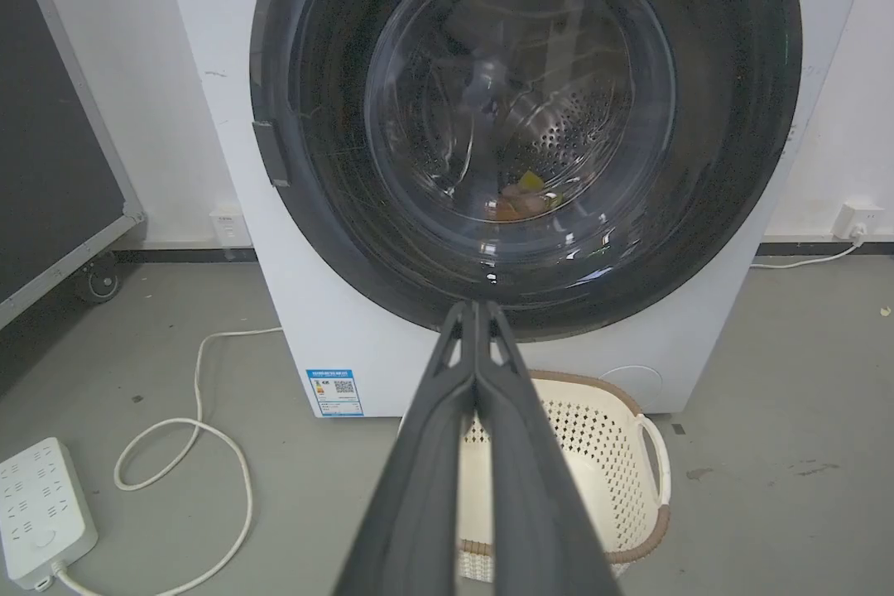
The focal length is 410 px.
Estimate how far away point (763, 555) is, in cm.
52.3
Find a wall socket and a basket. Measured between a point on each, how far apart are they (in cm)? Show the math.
Wall socket: at (860, 212), depth ≈ 103.6 cm
Basket: at (599, 420), depth ≈ 59.1 cm
Gap in the image plane ≈ 92.5 cm
Depth gap = 103.6 - 59.1 = 44.5 cm
Straight-line distance = sqrt(gap in the image plane^2 + depth gap^2) = sqrt(92.5^2 + 44.5^2) = 102.6 cm
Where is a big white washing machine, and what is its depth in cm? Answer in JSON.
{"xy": [514, 151], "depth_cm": 45.6}
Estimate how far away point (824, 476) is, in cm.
61.0
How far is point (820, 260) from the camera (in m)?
1.104
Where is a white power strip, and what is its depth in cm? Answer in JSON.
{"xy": [47, 528], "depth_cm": 52.0}
